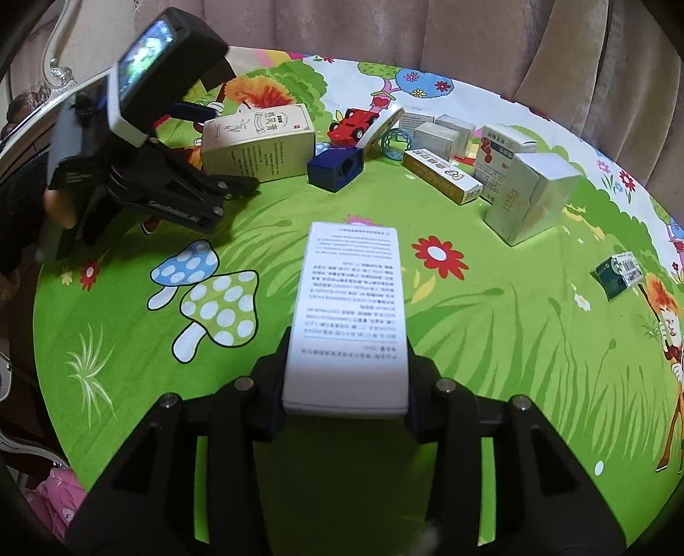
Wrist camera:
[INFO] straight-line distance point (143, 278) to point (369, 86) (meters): 0.418
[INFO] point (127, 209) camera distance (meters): 0.121
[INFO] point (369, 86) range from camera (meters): 0.362
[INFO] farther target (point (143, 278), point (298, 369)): point (143, 278)
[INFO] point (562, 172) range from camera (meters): 0.138
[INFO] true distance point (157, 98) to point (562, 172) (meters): 0.260
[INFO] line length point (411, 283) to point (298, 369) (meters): 0.090
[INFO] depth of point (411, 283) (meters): 0.151
